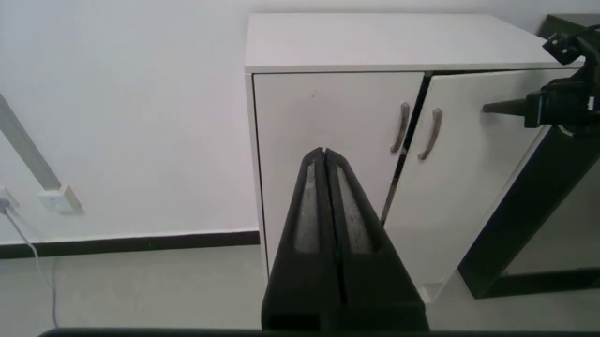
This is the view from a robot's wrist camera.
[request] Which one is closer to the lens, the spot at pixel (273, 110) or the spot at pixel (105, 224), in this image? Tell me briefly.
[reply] The spot at pixel (273, 110) is closer to the camera.
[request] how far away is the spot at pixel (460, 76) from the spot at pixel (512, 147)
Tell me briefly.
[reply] 19.8 cm or so.
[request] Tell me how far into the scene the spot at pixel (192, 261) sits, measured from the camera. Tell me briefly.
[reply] Approximately 100.2 cm.
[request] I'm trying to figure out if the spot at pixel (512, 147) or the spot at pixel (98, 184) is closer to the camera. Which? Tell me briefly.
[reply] The spot at pixel (512, 147) is in front.
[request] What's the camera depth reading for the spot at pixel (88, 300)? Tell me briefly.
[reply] About 91.0 cm from the camera.
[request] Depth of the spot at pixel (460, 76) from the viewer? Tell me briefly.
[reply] That's 42.9 cm.
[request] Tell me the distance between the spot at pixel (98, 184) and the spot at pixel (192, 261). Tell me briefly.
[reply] My estimate is 36.5 cm.
